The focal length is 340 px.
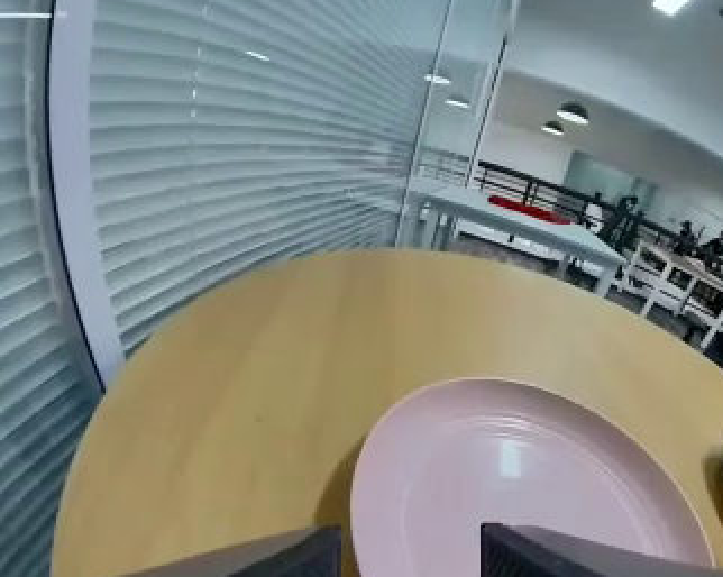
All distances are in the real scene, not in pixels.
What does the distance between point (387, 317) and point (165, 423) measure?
27.8 cm

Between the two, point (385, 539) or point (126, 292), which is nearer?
point (385, 539)

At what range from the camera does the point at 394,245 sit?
4.387 ft

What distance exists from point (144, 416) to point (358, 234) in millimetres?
773

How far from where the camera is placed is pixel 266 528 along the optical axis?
168 millimetres

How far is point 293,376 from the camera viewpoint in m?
0.304

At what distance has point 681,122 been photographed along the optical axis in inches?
120.30

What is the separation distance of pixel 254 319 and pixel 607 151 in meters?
5.807

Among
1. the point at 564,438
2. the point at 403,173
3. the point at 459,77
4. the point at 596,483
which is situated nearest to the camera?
the point at 596,483

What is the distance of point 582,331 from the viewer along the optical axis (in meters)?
0.493

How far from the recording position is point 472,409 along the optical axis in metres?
0.250

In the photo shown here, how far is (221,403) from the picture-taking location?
261 millimetres

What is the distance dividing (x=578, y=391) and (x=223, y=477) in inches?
14.60

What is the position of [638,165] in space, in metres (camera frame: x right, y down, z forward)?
(3.981, -2.067, 4.130)

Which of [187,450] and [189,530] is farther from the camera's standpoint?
[187,450]

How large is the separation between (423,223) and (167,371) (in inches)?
62.29

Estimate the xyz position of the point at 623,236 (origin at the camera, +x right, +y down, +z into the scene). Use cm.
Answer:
(346.0, -86.2, 388.8)

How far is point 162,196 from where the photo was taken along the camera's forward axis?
34.1cm

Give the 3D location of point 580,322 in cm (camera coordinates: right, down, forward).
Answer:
(38.4, 4.6, 52.8)

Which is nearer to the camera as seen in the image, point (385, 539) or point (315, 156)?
point (385, 539)

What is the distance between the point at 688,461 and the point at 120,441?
1.772ft

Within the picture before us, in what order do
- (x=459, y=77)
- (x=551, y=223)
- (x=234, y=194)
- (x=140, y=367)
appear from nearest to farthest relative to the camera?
(x=140, y=367) → (x=234, y=194) → (x=459, y=77) → (x=551, y=223)

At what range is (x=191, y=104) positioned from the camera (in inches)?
13.37
